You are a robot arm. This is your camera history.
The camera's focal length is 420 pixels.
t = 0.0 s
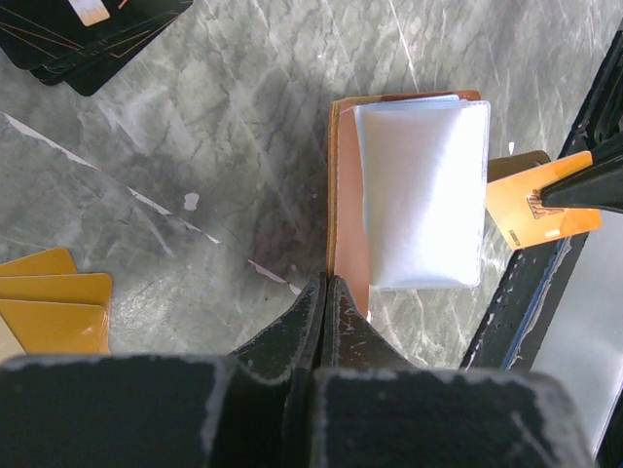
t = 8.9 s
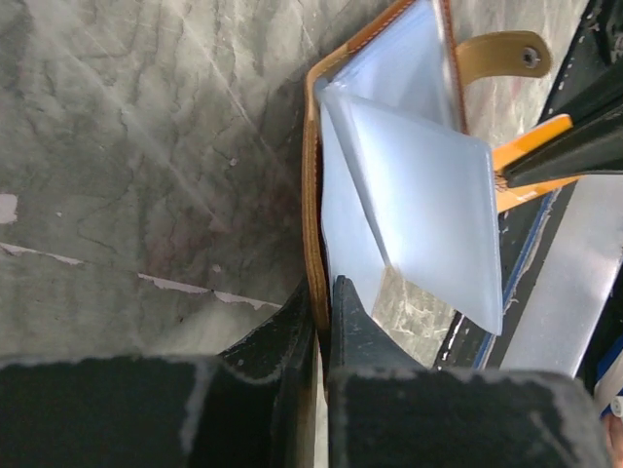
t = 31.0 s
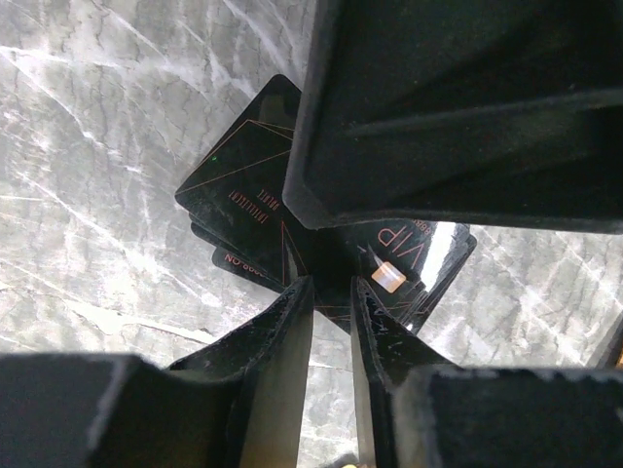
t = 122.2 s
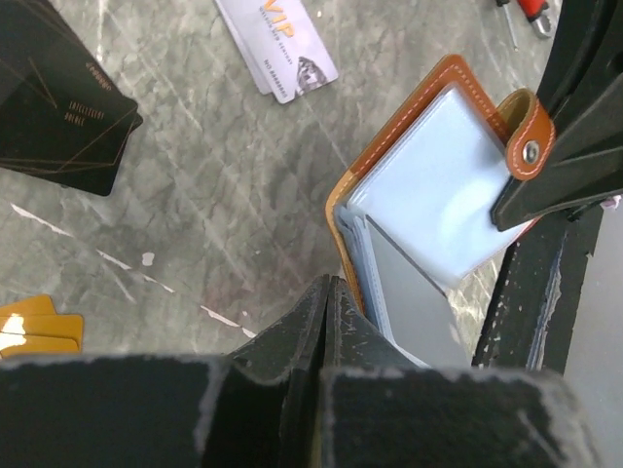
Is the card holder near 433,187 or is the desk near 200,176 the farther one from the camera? The desk.
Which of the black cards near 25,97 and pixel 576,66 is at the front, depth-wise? Pixel 576,66.
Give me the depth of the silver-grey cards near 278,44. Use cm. 27.1 cm.
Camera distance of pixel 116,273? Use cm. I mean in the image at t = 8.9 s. 12.4 cm.
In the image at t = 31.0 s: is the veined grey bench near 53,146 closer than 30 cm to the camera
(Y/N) Y.
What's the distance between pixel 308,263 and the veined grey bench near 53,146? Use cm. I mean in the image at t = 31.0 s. 9.1 cm.
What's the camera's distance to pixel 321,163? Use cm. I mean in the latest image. 28.4 cm.
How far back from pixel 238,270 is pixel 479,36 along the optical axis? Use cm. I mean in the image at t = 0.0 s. 6.6 cm.
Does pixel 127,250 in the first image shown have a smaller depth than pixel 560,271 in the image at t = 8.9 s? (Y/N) Y.
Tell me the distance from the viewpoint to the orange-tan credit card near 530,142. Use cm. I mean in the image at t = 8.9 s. 13.2 cm.
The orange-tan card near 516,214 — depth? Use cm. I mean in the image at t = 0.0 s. 22.5 cm.
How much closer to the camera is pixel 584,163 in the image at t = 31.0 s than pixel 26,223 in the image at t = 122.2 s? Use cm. 13.7 cm.
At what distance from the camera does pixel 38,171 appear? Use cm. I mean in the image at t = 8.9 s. 10.5 cm.
